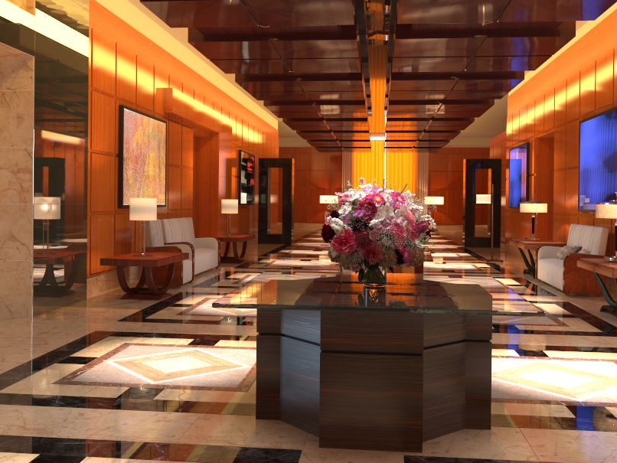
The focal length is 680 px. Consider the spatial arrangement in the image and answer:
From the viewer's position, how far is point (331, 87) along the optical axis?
11995mm

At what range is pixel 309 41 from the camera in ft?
28.0

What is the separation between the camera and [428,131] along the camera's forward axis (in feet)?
64.7

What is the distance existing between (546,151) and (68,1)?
10123 millimetres

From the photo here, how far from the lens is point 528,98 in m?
14.9

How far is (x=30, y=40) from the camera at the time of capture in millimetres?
6930

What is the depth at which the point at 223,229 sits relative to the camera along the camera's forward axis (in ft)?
50.6

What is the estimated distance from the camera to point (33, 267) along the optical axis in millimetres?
7134

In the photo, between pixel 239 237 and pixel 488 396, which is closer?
pixel 488 396

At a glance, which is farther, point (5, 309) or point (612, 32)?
point (612, 32)

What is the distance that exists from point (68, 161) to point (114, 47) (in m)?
2.23

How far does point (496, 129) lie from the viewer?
26919 millimetres

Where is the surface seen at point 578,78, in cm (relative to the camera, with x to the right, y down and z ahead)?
(445, -252, 1111)

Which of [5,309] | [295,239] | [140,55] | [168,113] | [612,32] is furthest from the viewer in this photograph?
[295,239]

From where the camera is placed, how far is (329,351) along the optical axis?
348 cm

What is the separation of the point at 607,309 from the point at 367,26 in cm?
601

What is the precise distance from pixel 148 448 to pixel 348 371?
108 cm

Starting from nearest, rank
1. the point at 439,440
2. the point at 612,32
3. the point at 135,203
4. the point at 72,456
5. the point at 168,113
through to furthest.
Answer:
the point at 72,456 < the point at 439,440 < the point at 135,203 < the point at 612,32 < the point at 168,113

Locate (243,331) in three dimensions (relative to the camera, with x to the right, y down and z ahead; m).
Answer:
(-0.63, 0.96, 6.51)

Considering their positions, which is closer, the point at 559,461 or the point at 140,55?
the point at 559,461

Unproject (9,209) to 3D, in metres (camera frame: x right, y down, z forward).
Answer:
(-3.15, -0.24, 7.13)

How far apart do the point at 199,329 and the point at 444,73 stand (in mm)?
6557

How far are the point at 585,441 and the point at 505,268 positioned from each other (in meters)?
9.62
